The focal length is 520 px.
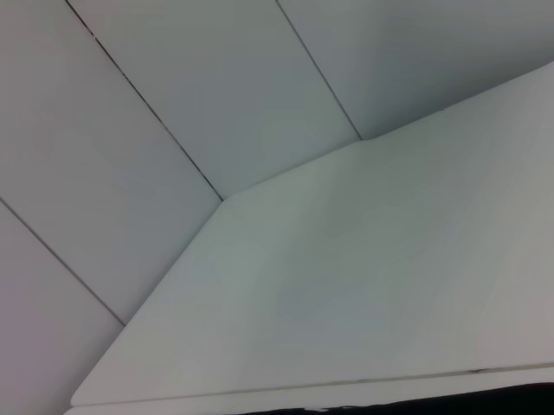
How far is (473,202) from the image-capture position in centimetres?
61.9

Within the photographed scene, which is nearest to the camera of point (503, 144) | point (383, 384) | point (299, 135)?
point (383, 384)

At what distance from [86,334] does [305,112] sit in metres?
0.569

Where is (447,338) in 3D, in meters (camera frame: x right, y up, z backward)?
(0.149, -0.116, -0.475)

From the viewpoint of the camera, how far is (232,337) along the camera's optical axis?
0.707 m

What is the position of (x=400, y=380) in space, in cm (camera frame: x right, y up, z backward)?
(10.5, -15.3, -46.9)

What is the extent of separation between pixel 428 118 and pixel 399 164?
13.6 cm

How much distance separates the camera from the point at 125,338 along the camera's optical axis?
3.070 feet

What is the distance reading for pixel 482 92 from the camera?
0.847 metres

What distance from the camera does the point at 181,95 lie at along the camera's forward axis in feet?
3.526

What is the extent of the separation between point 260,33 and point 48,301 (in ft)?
1.944

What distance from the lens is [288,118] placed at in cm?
102.0

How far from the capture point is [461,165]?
0.702 meters

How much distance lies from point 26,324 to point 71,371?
4.50 inches

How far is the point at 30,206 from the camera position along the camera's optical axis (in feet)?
3.000

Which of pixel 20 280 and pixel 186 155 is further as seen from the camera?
pixel 186 155

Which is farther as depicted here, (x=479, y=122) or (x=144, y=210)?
(x=144, y=210)

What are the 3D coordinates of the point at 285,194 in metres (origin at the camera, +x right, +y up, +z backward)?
(0.006, 0.030, -1.020)

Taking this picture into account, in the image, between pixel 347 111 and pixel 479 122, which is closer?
pixel 479 122

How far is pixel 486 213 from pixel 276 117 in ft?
1.754

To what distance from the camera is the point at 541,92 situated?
72.9 cm

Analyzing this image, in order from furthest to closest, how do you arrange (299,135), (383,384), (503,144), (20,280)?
(299,135), (20,280), (503,144), (383,384)

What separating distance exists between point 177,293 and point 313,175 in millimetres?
336
